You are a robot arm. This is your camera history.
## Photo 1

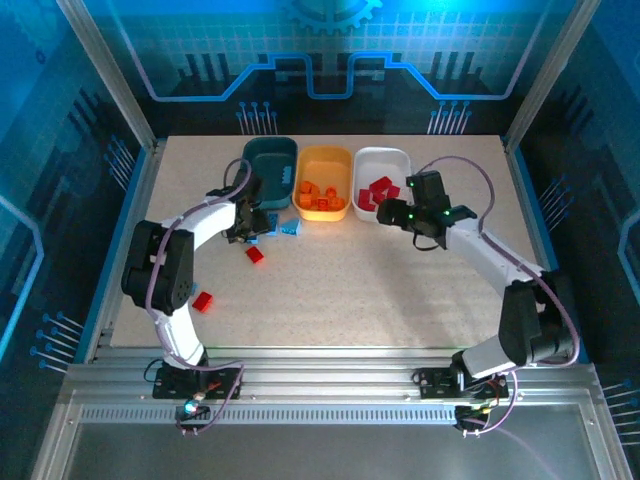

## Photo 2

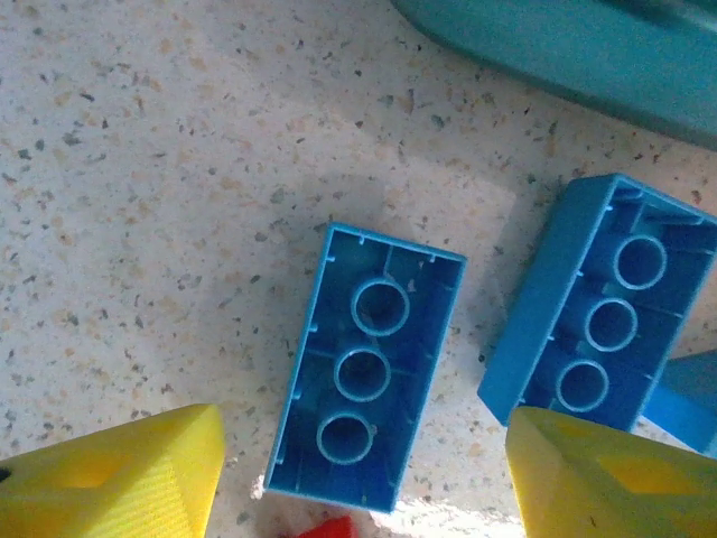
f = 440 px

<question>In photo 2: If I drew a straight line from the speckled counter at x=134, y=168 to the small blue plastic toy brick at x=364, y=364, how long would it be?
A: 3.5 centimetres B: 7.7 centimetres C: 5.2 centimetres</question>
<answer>B: 7.7 centimetres</answer>
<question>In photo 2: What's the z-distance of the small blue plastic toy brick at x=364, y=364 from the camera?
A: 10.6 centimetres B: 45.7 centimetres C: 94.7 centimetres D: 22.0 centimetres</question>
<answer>A: 10.6 centimetres</answer>
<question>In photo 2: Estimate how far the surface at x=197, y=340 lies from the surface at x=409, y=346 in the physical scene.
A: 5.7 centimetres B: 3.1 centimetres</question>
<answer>A: 5.7 centimetres</answer>
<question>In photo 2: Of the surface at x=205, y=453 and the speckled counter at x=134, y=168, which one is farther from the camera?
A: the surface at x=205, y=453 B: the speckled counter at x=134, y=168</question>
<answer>B: the speckled counter at x=134, y=168</answer>
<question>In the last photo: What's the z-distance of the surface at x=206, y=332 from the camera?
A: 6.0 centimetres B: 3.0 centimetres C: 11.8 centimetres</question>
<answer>C: 11.8 centimetres</answer>
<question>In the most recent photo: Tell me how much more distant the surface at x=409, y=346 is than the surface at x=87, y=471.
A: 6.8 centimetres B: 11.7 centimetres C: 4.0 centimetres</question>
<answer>C: 4.0 centimetres</answer>
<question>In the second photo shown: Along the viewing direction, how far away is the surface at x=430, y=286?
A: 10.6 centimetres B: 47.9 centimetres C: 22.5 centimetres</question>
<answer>A: 10.6 centimetres</answer>
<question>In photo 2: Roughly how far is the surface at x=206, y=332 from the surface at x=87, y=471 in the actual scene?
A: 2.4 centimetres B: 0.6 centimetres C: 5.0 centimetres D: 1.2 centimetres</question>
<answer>C: 5.0 centimetres</answer>
